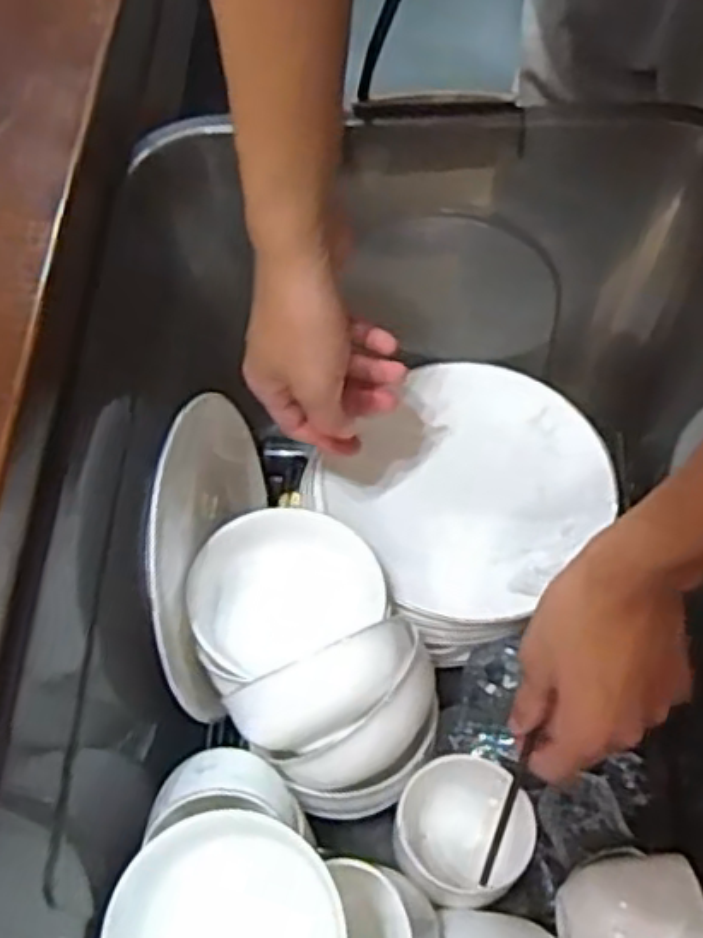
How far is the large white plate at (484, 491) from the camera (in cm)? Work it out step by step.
Opposite edges: (579, 411), (394, 600)
Physical size ≈ 17.0 cm
Size in the image = √((579 − 394)² + (600 − 411)²) = 264 px
Focal length ≈ 950 px
Depth = focal length × physical size ÷ size in the image = 950 × 17.0 ÷ 264 = 61.2 cm
